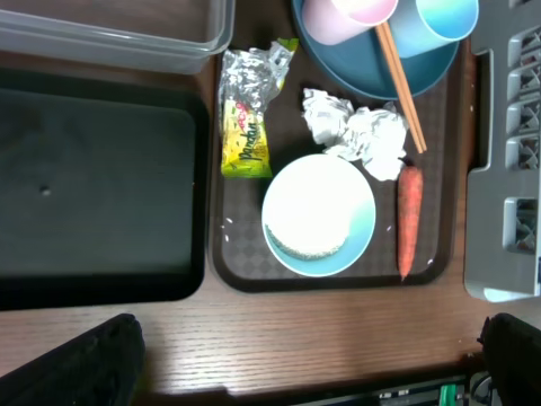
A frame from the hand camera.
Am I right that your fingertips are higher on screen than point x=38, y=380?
yes
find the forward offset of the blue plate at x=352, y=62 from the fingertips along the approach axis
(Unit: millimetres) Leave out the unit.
370
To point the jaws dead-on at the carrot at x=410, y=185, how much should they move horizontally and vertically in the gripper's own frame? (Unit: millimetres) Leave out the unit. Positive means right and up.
[114, -94]
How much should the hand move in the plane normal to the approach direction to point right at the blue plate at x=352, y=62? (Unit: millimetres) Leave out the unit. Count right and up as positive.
[45, 34]
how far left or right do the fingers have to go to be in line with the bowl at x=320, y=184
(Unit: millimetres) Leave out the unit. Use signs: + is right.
10
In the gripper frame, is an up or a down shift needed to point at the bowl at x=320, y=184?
down
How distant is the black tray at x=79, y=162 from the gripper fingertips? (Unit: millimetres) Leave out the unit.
314
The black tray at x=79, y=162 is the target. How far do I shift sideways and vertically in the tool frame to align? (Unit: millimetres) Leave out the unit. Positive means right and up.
[-206, -37]
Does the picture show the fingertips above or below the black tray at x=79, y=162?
below
